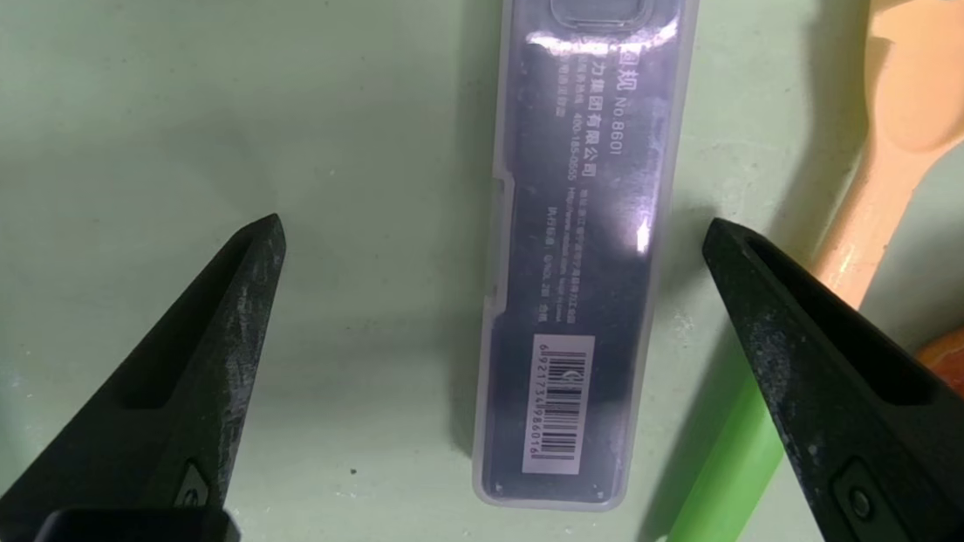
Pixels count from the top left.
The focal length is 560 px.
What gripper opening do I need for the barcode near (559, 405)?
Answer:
1.3 cm
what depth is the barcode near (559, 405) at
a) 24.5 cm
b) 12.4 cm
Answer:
b) 12.4 cm
